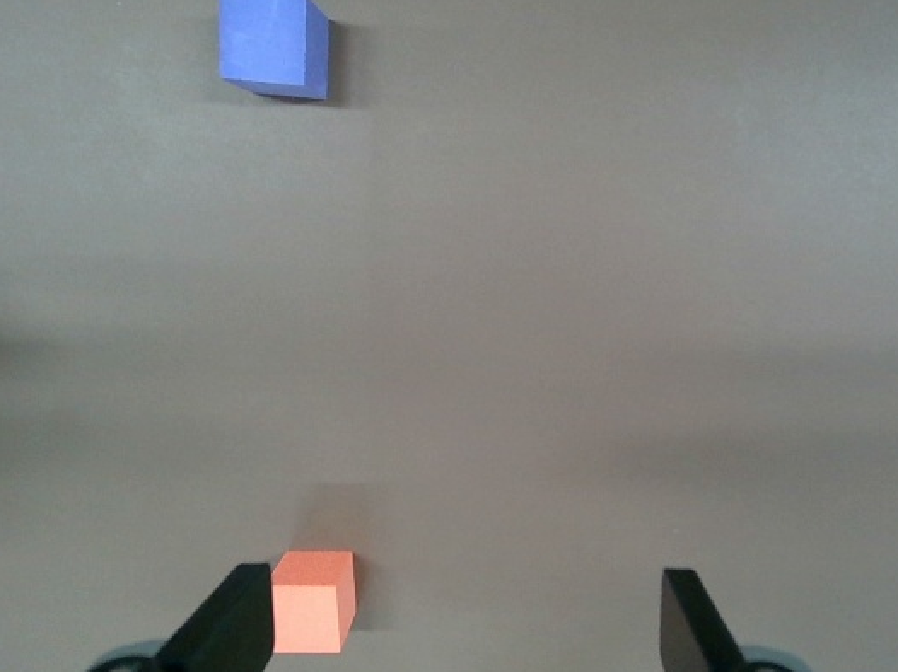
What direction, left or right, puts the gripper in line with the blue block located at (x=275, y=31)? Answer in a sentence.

Measured against the claw, the blue block located at (x=275, y=31) lies left.

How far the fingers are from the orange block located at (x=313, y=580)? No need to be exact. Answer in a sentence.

Right now, the orange block located at (x=313, y=580) is 44 centimetres from the gripper tips.

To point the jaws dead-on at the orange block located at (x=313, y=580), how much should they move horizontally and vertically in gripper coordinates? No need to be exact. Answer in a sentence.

To line the gripper up with the orange block located at (x=313, y=580) in its own frame, it should move 16 centimetres left and 19 centimetres down.

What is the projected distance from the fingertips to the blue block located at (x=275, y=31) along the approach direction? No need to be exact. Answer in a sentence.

To be level with the blue block located at (x=275, y=31), the gripper must still advance 32 centimetres.

